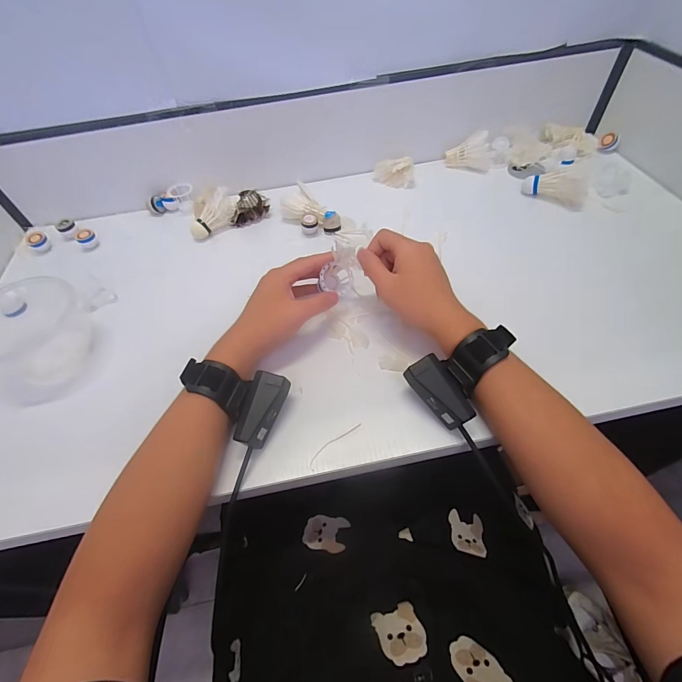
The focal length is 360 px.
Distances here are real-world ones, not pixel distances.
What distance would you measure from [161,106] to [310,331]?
0.381 m

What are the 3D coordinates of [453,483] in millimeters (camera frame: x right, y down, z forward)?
(139, 177, 447)

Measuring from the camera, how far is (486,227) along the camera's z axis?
1.987 ft

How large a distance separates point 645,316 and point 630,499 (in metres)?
0.416

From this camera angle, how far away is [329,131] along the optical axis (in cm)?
59.7

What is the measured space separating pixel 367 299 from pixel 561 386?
1.390 ft

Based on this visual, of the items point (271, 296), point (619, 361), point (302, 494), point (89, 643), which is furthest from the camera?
point (619, 361)

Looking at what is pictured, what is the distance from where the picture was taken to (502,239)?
0.607 meters

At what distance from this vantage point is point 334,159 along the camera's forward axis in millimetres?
625

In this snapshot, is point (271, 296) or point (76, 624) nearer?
point (76, 624)

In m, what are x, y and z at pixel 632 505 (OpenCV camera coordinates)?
(0.206, 0.117, 0.255)

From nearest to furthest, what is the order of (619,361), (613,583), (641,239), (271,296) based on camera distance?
(613,583) < (271,296) < (641,239) < (619,361)

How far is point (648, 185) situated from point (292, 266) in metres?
0.550

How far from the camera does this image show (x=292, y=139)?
59.2cm

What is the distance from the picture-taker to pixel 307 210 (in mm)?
541

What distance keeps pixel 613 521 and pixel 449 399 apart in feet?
0.465

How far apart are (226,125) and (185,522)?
54.7cm

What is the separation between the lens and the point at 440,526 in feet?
1.393

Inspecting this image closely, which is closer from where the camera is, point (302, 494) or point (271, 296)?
point (271, 296)

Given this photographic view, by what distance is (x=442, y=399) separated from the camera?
0.332 metres

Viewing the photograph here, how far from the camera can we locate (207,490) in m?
0.314

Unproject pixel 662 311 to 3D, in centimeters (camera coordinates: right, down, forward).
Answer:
(47.4, -4.3, 53.2)

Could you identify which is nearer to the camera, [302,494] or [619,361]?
[302,494]
